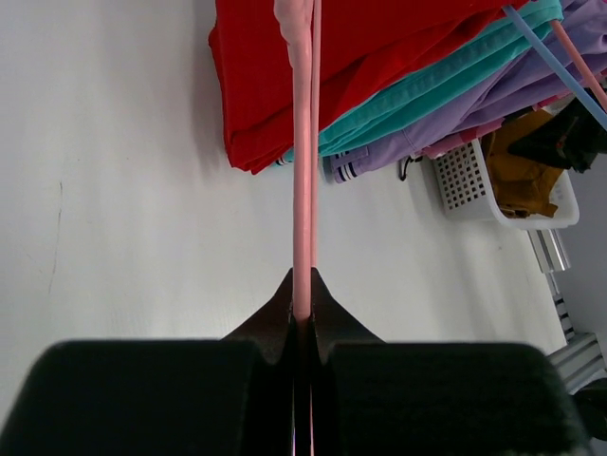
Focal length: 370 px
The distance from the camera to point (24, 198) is 31.2cm.
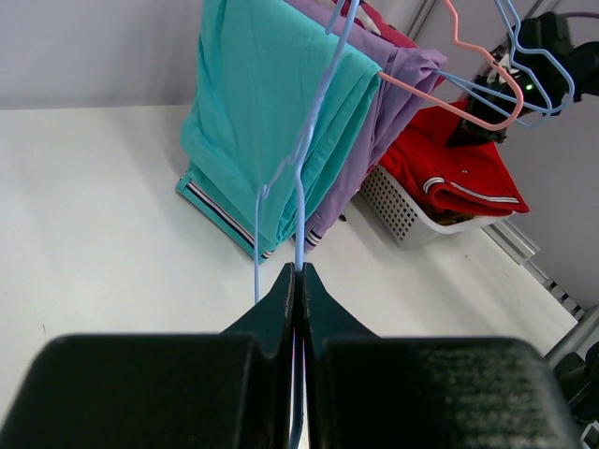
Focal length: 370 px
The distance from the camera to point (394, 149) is 59.0cm.
